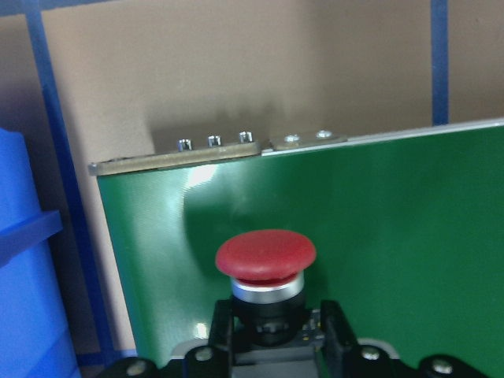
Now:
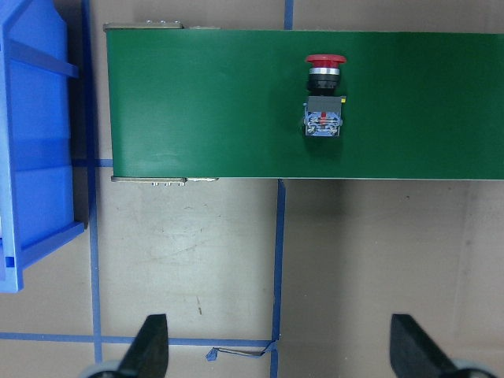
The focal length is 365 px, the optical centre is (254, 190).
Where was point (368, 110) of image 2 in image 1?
out of view
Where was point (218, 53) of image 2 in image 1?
[347, 190]
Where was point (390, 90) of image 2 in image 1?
out of view
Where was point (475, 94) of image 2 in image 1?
out of view
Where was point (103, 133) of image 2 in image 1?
[121, 308]
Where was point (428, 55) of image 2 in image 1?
out of view
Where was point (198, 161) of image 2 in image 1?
out of view
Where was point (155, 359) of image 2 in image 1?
on the gripper
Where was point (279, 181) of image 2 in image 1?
hidden
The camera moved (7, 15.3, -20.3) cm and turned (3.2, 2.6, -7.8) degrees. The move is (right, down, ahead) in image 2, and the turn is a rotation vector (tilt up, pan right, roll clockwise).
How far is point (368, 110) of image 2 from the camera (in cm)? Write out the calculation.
Same point in image 1: out of view, so can't triangulate
Depth by eye ≈ 38.1 cm
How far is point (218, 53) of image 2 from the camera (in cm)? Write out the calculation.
Same point in image 1: (347, 190)
Lens distortion: small
Without the rotation = (347, 190) rotated by (-3.2, -2.6, 7.8) degrees = (328, 222)
Disparity in y = 222 − 53 = 169 px
Pixels from centre = 222 − 190 = 32 px
Depth = (focal length × move down − pixels from centre × move ahead) / disparity = (365 × 15.3 − 32 × (-20.3)) / 169 = (5584.5 − (-649.6)) / 169 = 6234.1 / 169 = 36.9 cm
